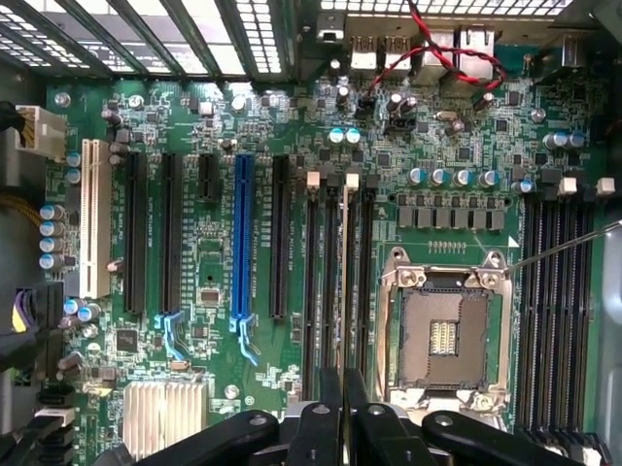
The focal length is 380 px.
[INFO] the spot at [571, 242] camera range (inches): 6.6
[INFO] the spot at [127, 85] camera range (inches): 8.5
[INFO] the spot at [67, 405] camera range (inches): 8.6
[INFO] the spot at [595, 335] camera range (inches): 8.6
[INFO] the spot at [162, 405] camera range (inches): 8.4
